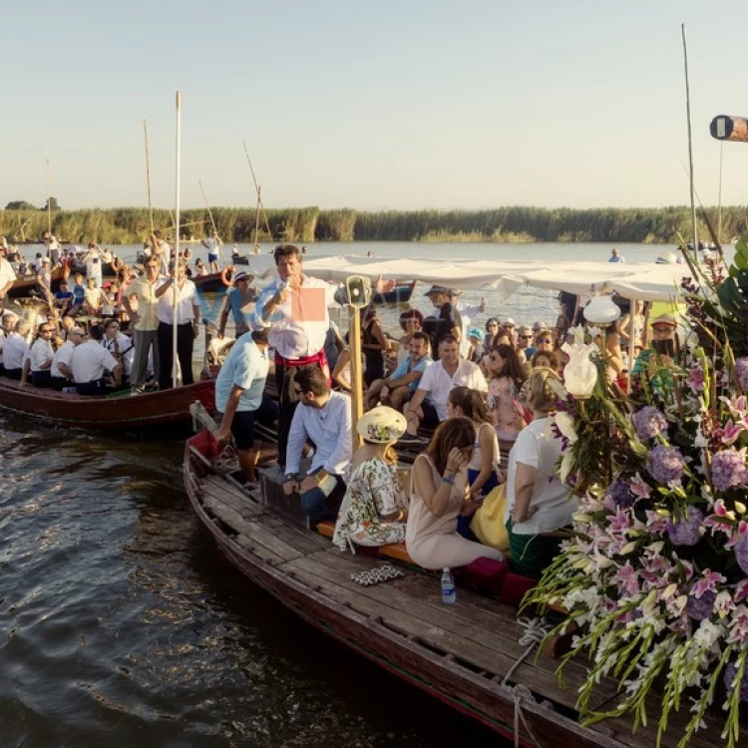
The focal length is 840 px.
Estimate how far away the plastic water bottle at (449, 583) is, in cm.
519.1
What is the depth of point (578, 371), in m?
3.627
